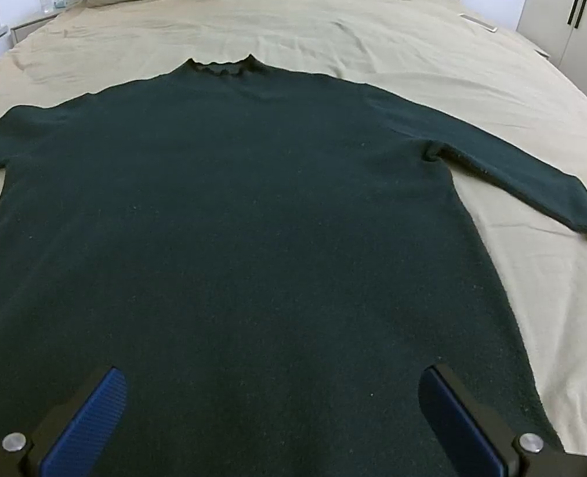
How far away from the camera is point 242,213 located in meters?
0.276

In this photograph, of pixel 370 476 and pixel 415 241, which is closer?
pixel 370 476

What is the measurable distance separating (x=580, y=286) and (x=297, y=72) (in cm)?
44.1

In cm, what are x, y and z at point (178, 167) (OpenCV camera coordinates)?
(-10.3, -6.5, 30.8)

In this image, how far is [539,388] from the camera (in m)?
0.207

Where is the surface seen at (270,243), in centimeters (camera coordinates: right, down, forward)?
(-1.6, 0.4, 25.8)

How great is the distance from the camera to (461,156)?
349mm

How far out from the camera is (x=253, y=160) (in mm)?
324

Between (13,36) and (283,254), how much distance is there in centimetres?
197.1

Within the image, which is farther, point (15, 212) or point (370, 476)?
point (15, 212)

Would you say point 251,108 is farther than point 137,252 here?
Yes

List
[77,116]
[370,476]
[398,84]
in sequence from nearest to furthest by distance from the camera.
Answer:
1. [370,476]
2. [77,116]
3. [398,84]

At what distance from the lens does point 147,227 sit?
0.845 feet

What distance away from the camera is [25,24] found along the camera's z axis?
1.150 meters

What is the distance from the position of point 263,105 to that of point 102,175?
20.0cm

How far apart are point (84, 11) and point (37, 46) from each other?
0.344m

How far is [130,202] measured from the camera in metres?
0.274

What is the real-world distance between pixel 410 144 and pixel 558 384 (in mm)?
272

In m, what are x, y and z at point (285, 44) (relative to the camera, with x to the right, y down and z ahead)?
(-0.011, -0.356, 0.590)

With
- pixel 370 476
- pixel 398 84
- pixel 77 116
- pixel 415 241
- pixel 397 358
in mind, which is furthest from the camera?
pixel 398 84

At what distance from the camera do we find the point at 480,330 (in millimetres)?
224

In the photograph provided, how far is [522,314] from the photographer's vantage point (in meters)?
0.245

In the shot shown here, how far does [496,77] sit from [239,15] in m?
0.595
